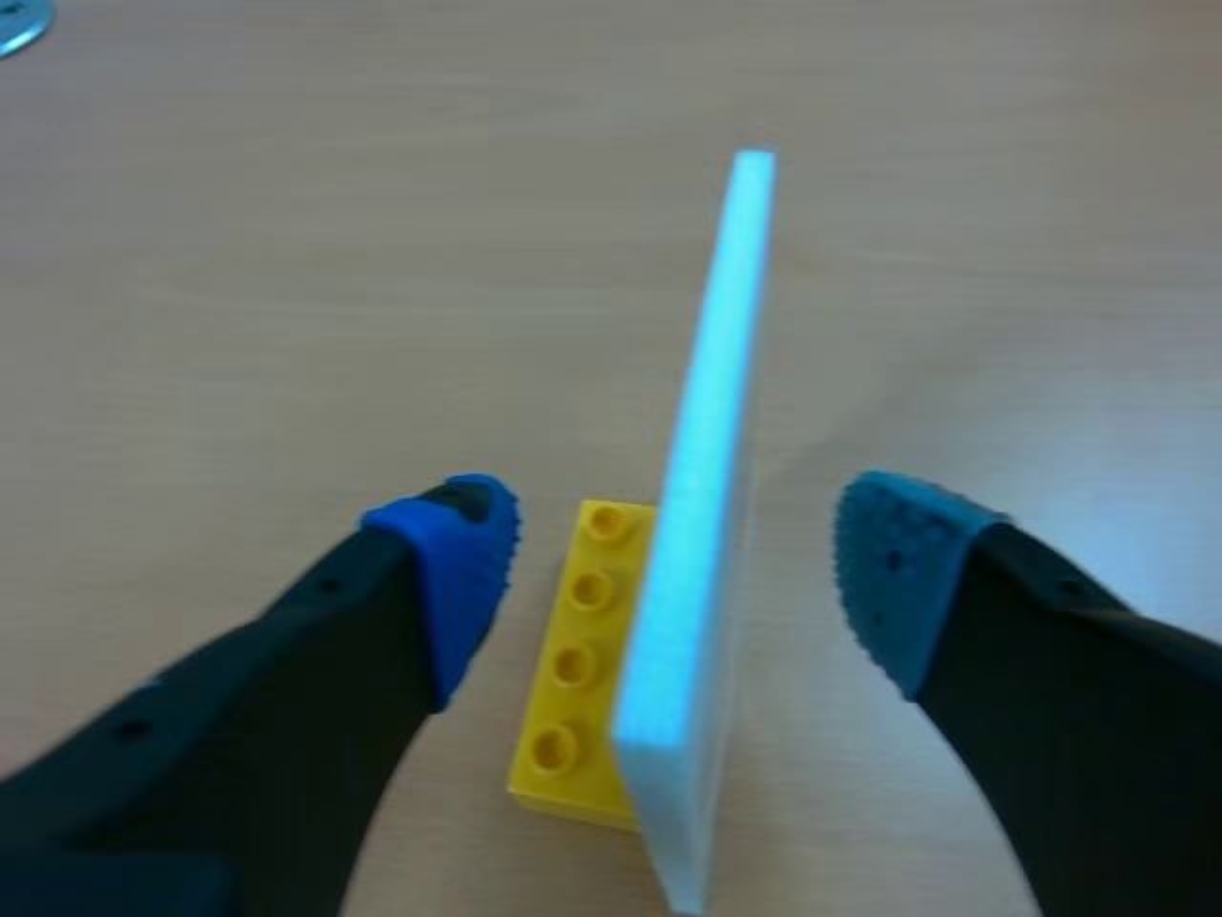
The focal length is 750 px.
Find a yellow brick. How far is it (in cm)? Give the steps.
Position in the image: (566, 774)
Opposite edges: (571, 817), (590, 500)
Apparent size = √((590 - 571)² + (817 - 500)²) = 318 px
True size ≈ 6.5 cm
Distance = focal length × true size / apparent size = 750 × 6.5 / 318 = 15.3 cm
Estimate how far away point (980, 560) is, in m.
0.097
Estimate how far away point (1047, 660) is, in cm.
8.8
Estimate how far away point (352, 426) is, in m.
0.212
